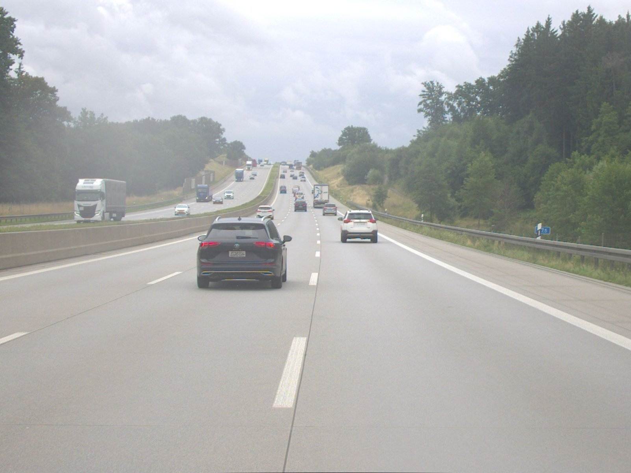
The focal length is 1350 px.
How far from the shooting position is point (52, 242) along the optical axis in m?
41.8

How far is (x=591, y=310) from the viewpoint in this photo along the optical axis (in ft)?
71.3

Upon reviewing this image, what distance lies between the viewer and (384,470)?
8.13 metres

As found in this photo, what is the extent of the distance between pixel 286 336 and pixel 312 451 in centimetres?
806

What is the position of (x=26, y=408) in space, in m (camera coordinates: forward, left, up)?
(10.57, 2.25, -1.34)

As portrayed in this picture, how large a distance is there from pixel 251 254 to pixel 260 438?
1549 centimetres

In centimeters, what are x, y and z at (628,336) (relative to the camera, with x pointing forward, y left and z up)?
(1725, -401, -127)

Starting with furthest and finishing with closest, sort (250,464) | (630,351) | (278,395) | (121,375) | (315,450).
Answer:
1. (630,351)
2. (121,375)
3. (278,395)
4. (315,450)
5. (250,464)

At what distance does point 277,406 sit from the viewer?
35.3 ft

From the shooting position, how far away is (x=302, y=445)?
29.5 feet

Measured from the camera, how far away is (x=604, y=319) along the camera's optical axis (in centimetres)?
1979

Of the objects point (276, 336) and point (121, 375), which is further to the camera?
point (276, 336)

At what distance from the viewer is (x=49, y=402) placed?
35.3ft

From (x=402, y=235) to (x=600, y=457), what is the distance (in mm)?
69951

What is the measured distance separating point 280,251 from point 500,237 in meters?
34.5

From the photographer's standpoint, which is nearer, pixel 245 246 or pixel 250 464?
pixel 250 464

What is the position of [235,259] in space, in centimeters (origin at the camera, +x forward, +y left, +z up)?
(2468, 146, -43)

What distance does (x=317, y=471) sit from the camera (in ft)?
26.4

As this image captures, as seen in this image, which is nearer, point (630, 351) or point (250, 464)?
point (250, 464)

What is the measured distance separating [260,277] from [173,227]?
48.1m

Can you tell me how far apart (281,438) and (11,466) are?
192cm

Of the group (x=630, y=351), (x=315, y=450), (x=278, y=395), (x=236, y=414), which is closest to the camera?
(x=315, y=450)

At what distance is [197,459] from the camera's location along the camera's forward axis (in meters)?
8.30
